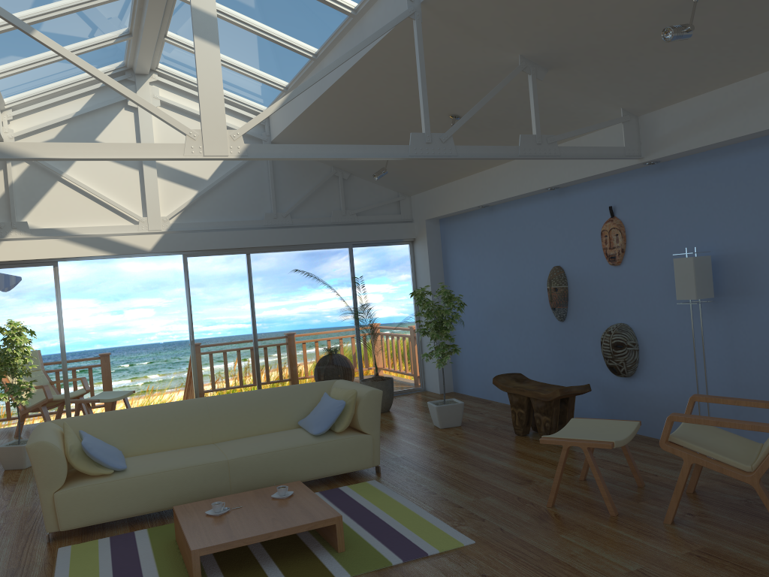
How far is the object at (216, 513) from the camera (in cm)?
384.3
